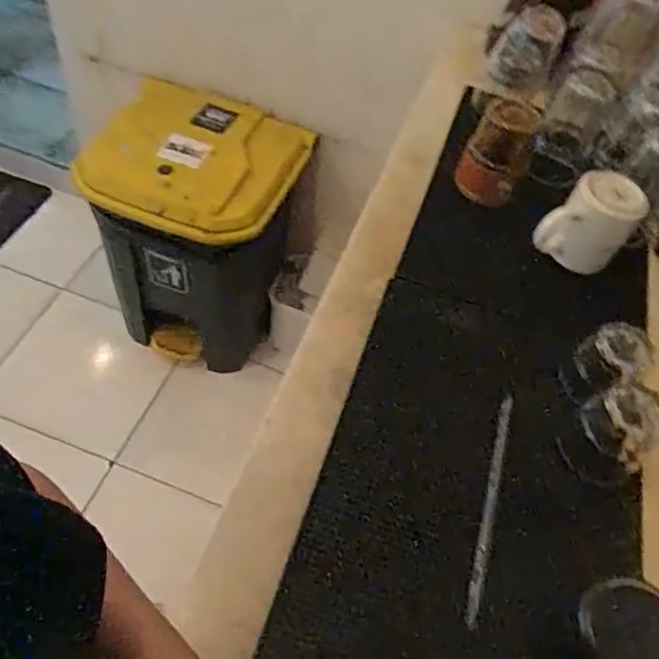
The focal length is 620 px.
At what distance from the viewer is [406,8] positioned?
120.5cm

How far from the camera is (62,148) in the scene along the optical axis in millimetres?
1923

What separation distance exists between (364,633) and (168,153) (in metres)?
0.975

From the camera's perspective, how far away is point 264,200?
1.168 m

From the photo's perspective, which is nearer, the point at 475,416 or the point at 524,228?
the point at 475,416

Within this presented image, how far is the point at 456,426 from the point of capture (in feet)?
1.913

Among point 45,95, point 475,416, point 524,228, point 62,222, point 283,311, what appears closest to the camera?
point 475,416

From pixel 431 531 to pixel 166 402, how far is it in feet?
3.644

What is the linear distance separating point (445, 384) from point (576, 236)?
25.2cm

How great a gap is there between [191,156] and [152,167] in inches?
3.08

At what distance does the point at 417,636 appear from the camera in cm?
48.8

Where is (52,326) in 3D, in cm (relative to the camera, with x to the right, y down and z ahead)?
(-73.4, -0.9, 164.6)

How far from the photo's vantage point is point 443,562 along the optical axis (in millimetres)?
522

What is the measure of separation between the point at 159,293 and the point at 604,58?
3.535ft

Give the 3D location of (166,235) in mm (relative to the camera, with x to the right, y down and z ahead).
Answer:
(-318, -184, 1211)

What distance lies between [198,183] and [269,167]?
0.456ft

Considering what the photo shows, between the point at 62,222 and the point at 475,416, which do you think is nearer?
the point at 475,416

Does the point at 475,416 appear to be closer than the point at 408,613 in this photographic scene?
No

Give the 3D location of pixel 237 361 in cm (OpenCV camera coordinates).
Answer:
(-23.3, 8.0, 157.0)

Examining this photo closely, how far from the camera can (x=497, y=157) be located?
0.770 meters

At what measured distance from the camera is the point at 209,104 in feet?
4.222

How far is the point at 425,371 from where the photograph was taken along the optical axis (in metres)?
0.615

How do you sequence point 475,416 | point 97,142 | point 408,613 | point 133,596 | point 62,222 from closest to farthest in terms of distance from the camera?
point 133,596 < point 408,613 < point 475,416 < point 97,142 < point 62,222
